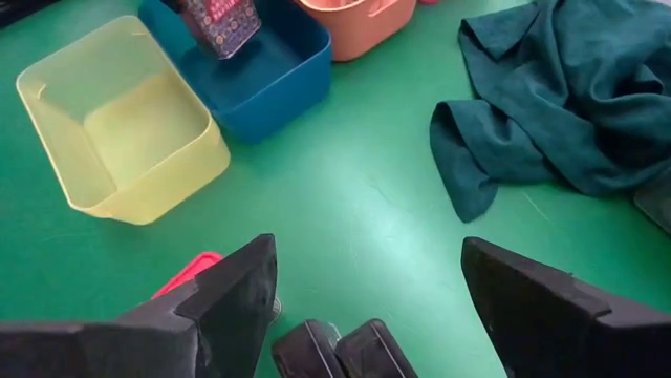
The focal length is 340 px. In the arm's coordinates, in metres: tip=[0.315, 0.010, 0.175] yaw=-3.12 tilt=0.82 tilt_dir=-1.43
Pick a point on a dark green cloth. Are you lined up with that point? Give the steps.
Dark green cloth: at (567, 121)
Going straight down, the gripper lands at: (380, 314)
Gap right in the image ≈ 0.159 m
Gap up in the image ≈ 0.139 m
Image right, in the arm's axes = (cos(yaw), sin(yaw)) = (cos(-3.12), sin(-3.12)) = (-1.000, -0.022)
Image up, in the arm's axes = (-sin(yaw), cos(yaw)) = (0.022, -1.000)
Move = gap right × image right + gap up × image up = 0.159 × (-1.000, -0.022) + 0.139 × (0.022, -1.000) = (-0.156, -0.142) m
Target = tip + move = (0.315, 0.010) + (-0.156, -0.142) = (0.159, -0.132) m
Length of the move = √((-0.156)² + (-0.142)²) = 0.211 m
Lined up (within 0.02 m)? 0.211 ≥ 0.02, so no
